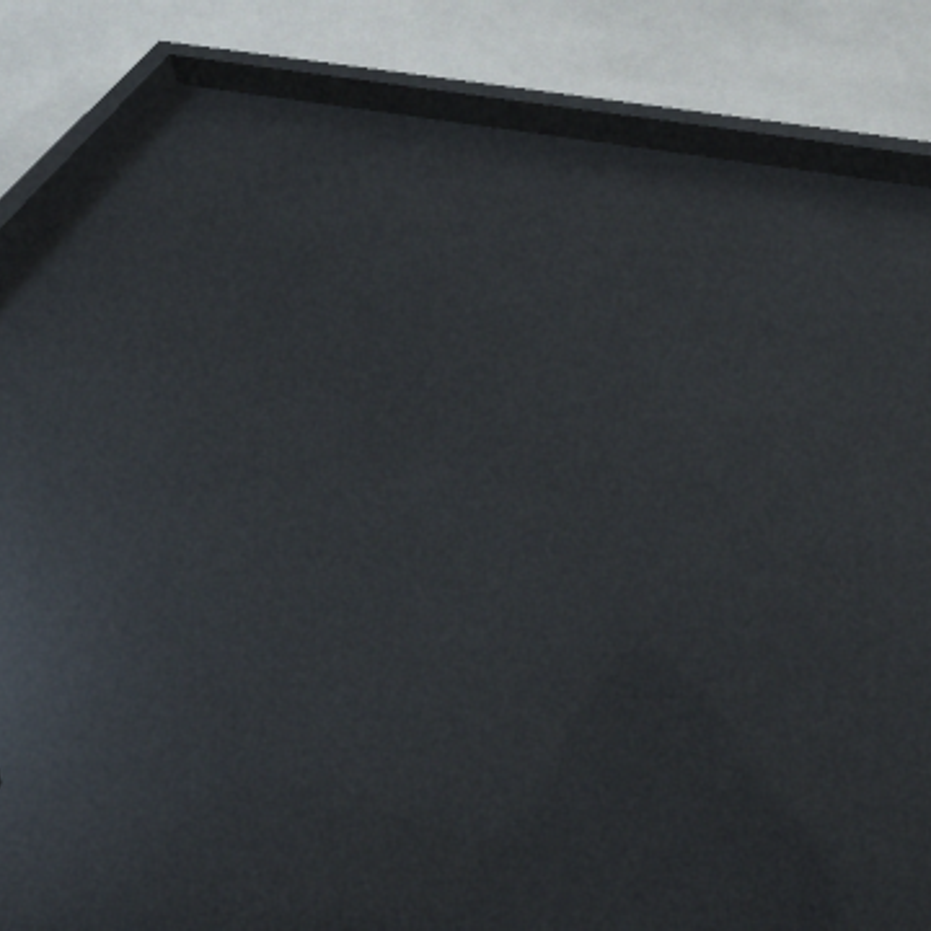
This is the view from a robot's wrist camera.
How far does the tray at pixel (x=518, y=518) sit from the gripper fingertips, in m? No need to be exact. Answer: 0.07 meters away.
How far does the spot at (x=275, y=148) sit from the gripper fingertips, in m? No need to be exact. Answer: 0.19 meters away.
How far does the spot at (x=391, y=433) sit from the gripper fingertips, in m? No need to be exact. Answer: 0.09 meters away.
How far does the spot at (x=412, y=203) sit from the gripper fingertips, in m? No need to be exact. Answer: 0.16 meters away.
